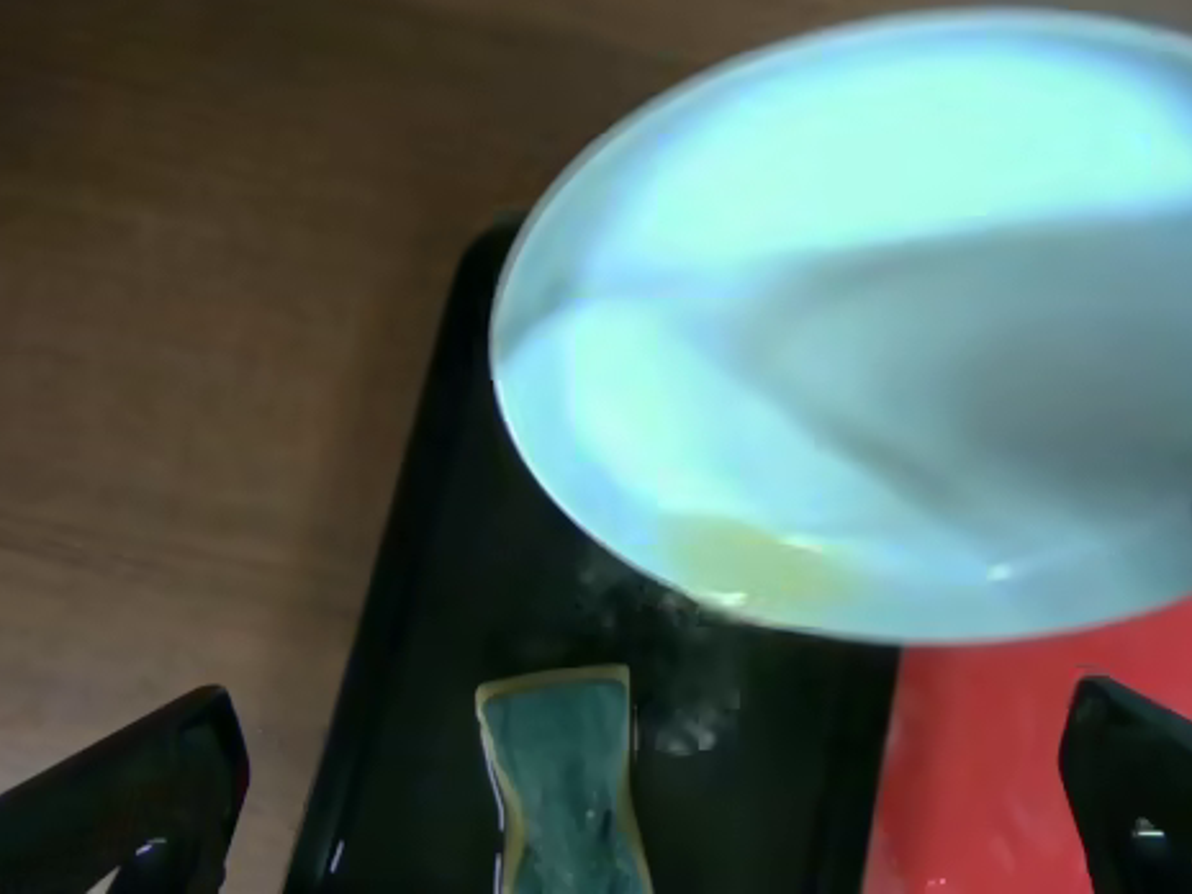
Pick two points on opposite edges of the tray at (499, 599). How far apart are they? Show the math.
Physical span: about 19.4 cm
Edges: (380, 552), (890, 694)
Apparent span = sqrt((890 - 380)^2 + (694 - 552)^2) = 529 px
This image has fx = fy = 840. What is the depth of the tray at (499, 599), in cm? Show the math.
Distance = focal length * physical span / apparent span = 840 * 19.4 / 529 = 30.8 cm
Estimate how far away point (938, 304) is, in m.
0.177
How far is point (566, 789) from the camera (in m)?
0.290
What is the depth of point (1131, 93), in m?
0.142
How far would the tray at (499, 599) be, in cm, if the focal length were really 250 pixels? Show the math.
Distance = focal length * physical span / apparent span = 250 * 19.4 / 529 = 9.2 cm
